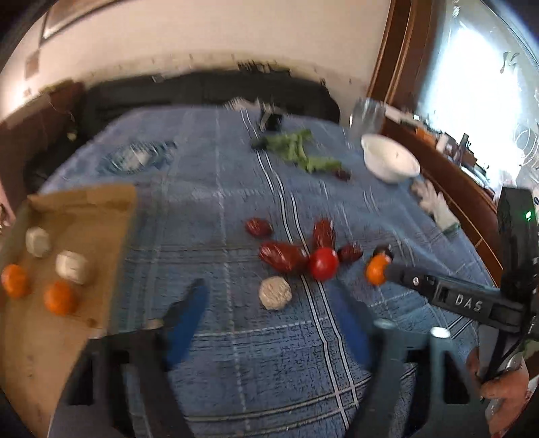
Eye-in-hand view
<question>How far does the orange fruit at (375, 272) lie from the point of view of this shot? A rough figure will do. Answer in a sentence.</question>
<answer>Looking through the camera, the orange fruit at (375, 272) is about 183 millimeters away.</answer>
<question>how wide the pale fruit at (275, 292) is? A rough figure will do. Answer in a sentence.</question>
<answer>To fit around the pale fruit at (275, 292), the fingers should spread 27 millimeters.</answer>
<question>Which is closer: the cardboard tray, the pale fruit at (275, 292)? Answer in a sentence.</question>
<answer>Between the cardboard tray and the pale fruit at (275, 292), the one that comes first in depth is the pale fruit.</answer>
